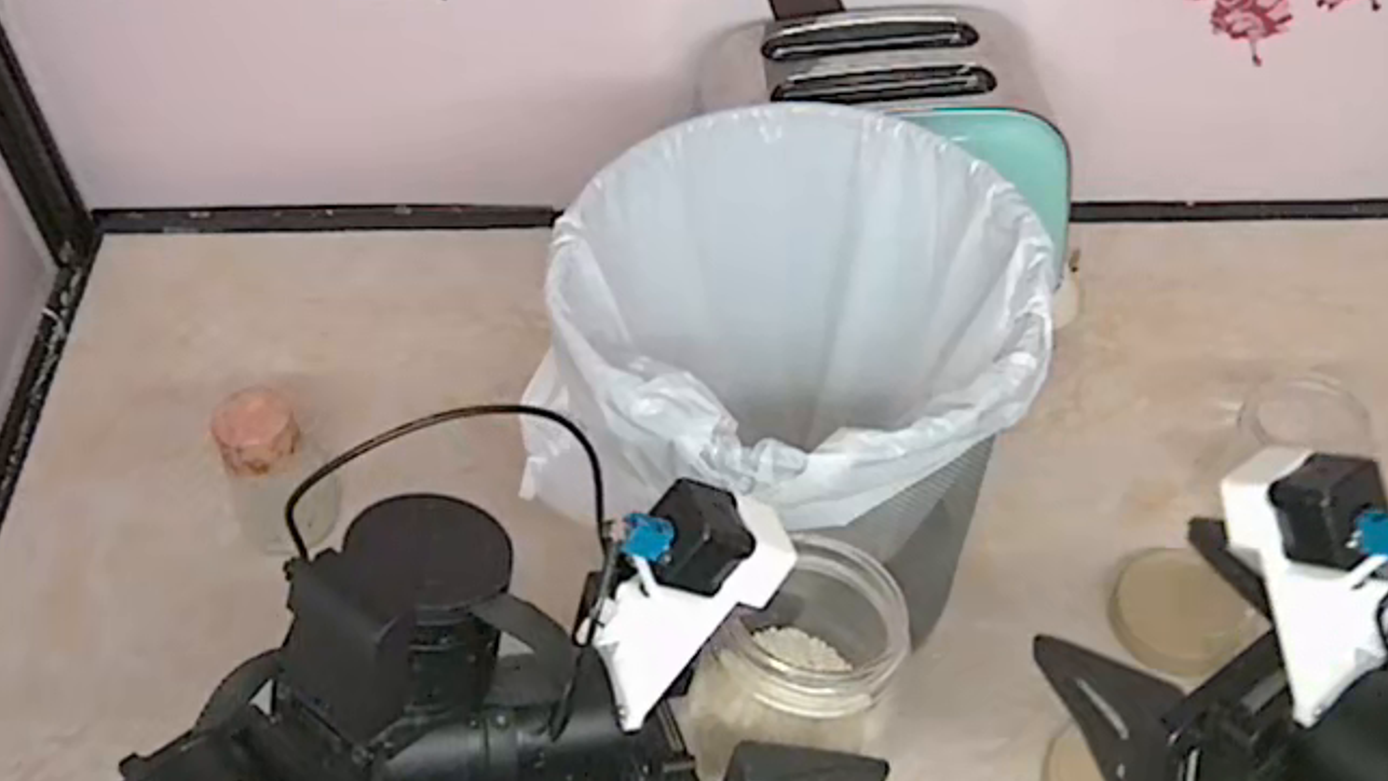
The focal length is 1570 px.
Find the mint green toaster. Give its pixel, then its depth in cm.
(970, 76), 107.5 cm
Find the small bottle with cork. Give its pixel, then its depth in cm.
(253, 428), 96.7 cm
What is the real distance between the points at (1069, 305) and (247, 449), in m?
0.578
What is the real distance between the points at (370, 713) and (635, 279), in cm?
44.5
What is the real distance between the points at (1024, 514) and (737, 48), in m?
0.385
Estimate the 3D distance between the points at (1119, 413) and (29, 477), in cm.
76.3
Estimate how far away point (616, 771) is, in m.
0.587
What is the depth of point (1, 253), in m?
1.204
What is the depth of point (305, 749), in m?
0.534
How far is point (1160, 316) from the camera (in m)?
1.180
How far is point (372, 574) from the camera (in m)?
0.511
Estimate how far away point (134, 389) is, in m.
1.115
